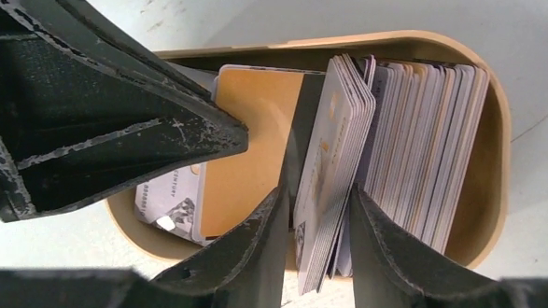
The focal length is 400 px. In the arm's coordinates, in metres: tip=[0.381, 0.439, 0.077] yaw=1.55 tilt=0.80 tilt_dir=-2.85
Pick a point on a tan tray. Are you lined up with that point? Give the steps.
Tan tray: at (479, 219)
Spot straight below the gripper: (317, 194)
Offset right in the picture: about 0.058 m
Offset up in the picture: about -0.011 m
Picture right, in the arm's axes = (cos(yaw), sin(yaw)) = (cos(1.55), sin(1.55)) = (0.021, 1.000)
Picture up, in the arm's axes = (-sin(yaw), cos(yaw)) = (-1.000, 0.021)
Move = offset right * picture right + offset up * picture up = 0.058 * (0.021, 1.000) + (-0.011) * (-1.000, 0.021) = (0.012, 0.058) m
Goal = tip + move = (0.381, 0.439) + (0.012, 0.058) = (0.393, 0.497) m
Length of the move = sqrt(0.012^2 + 0.058^2) = 0.059 m
Lined up (within 0.02 m)? 0.059 >= 0.02, so no
